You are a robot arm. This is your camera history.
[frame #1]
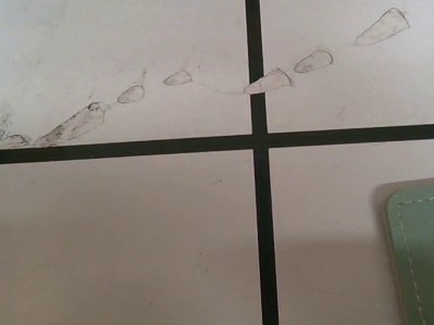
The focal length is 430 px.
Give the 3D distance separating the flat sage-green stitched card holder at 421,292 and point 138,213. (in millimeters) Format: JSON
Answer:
{"value_mm": 72}
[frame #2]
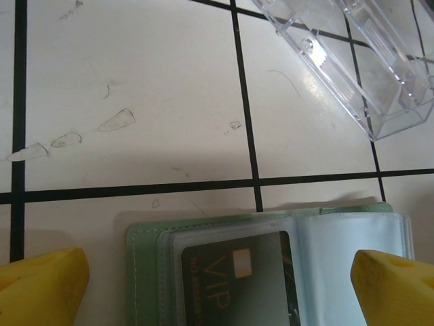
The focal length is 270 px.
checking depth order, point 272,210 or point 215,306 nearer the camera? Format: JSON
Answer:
{"value": "point 215,306"}
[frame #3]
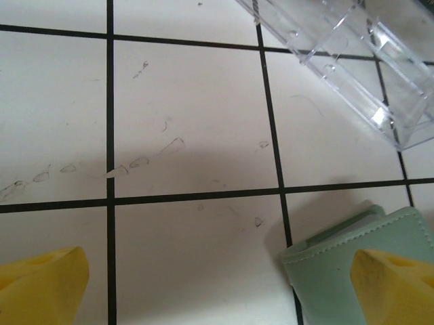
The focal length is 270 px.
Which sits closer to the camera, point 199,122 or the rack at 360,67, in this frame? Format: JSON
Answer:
{"value": "point 199,122"}
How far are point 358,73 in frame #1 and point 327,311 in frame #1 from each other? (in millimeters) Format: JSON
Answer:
{"value_mm": 61}
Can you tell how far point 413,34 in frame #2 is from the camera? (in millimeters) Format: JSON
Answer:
{"value_mm": 239}
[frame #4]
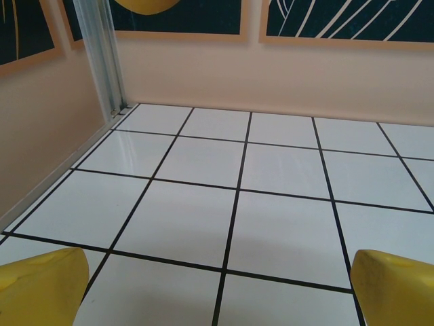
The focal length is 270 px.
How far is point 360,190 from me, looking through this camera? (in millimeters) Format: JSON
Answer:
{"value_mm": 293}
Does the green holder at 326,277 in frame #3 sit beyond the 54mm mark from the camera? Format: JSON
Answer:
{"value": true}
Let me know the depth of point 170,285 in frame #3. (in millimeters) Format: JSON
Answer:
{"value_mm": 139}
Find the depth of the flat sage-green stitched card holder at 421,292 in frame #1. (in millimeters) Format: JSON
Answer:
{"value_mm": 96}
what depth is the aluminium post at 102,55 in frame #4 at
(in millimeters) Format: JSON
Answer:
{"value_mm": 460}
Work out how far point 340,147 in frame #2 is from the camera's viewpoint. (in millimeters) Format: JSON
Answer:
{"value_mm": 169}
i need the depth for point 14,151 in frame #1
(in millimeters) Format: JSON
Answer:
{"value_mm": 117}
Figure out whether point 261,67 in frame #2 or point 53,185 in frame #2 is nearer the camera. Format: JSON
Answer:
{"value": "point 53,185 in frame #2"}
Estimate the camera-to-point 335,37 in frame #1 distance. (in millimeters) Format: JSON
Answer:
{"value_mm": 115}
